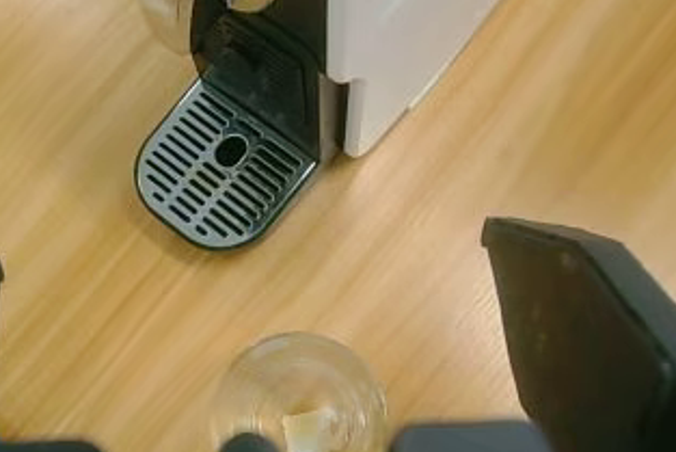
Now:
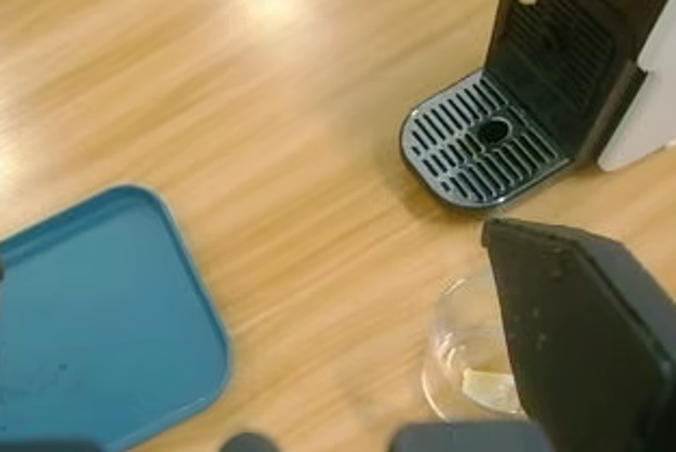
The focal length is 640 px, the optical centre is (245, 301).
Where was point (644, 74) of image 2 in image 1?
[344, 84]
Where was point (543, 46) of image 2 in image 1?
[238, 63]
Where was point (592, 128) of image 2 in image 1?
[321, 132]
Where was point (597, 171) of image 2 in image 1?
[347, 161]
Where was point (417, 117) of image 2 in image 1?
[148, 157]
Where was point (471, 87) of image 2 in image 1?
[193, 105]
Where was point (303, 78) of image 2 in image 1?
[15, 135]
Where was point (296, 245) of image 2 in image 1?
[69, 336]
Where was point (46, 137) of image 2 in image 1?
out of view
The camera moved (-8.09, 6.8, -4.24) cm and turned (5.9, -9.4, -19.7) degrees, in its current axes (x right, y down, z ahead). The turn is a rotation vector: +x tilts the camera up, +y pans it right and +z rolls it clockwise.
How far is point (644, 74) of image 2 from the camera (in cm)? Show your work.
In image 1: (344, 84)
Lens distortion: small
Without the rotation = (344, 84) rotated by (-5.9, 9.4, 19.7) degrees = (508, 210)
Shift in x = 508 - 644 = -136 px
Pixels from centre = 508 - 245 = 263 px
Depth = (focal length · move right - pixels from centre · move ahead) / shift = (640 · (-8.09) - 263 · (-4.24)) / (-136) = (-5177.6 - (-1115.12)) / (-136) = -4062.48 / (-136) = 29.9 cm
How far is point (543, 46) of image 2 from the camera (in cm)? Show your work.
In image 1: (238, 63)
Lens distortion: small
Without the rotation = (238, 63) rotated by (-5.9, 9.4, 19.7) degrees = (410, 159)
Shift in x = 410 - 543 = -133 px
Pixels from centre = 410 - 245 = 165 px
Depth = (focal length · move right - pixels from centre · move ahead) / shift = (640 · (-8.09) - 165 · (-4.24)) / (-133) = (-5177.6 - (-699.6)) / (-133) = -4478 / (-133) = 33.7 cm
